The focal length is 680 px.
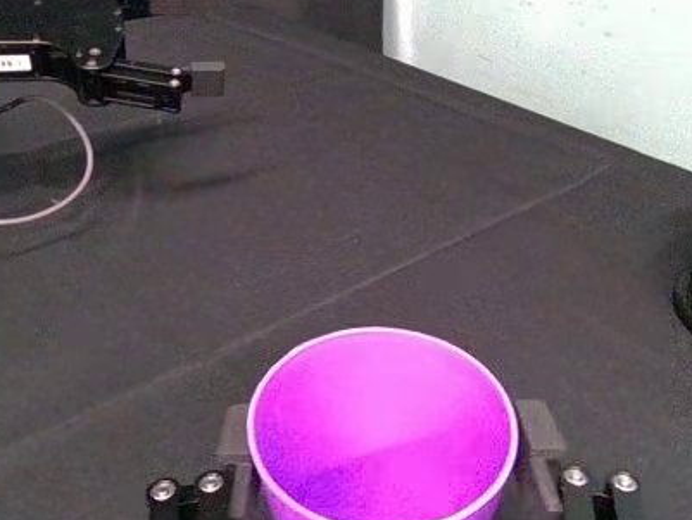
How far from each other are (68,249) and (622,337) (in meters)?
0.290

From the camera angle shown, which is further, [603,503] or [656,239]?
[656,239]

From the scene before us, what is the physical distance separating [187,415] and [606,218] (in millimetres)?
266

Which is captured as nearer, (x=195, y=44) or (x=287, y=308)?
(x=287, y=308)

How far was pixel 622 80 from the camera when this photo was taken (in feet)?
2.496

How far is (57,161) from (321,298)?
0.789ft

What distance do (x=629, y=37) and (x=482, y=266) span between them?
0.509 meters

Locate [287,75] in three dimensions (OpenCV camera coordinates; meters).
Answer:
(-0.054, -0.171, 0.617)

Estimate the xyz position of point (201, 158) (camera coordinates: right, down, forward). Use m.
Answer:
(-0.102, -0.072, 0.473)

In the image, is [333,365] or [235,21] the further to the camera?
[235,21]

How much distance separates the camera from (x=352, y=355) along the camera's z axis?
16.9 centimetres

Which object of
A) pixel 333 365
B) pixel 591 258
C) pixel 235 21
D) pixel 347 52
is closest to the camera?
pixel 333 365

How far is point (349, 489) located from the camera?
18.3cm

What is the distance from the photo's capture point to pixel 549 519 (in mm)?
141

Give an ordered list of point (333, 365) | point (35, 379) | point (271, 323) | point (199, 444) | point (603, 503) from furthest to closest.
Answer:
1. point (271, 323)
2. point (35, 379)
3. point (199, 444)
4. point (333, 365)
5. point (603, 503)

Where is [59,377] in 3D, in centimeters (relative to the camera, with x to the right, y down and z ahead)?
(-12.3, 5.0, 29.4)

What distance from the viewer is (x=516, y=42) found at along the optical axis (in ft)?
2.852

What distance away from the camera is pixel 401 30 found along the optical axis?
41.52 inches

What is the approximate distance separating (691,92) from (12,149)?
0.646 meters

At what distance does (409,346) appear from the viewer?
6.61 inches

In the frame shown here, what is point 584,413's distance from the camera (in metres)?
0.277

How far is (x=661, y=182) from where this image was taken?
0.436 m

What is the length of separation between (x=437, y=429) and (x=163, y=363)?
0.540 ft
